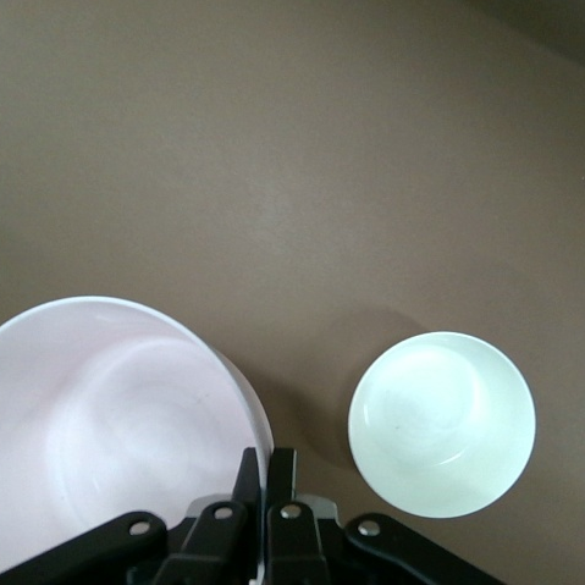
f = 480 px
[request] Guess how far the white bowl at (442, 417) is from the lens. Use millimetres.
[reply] 339
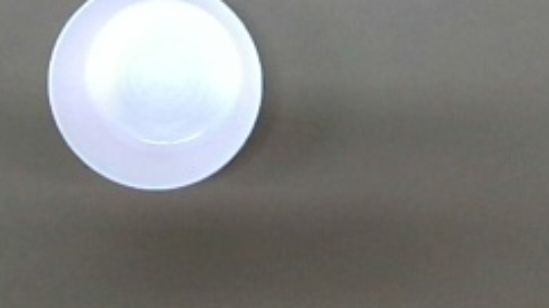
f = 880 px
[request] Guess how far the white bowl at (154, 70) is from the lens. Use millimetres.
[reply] 529
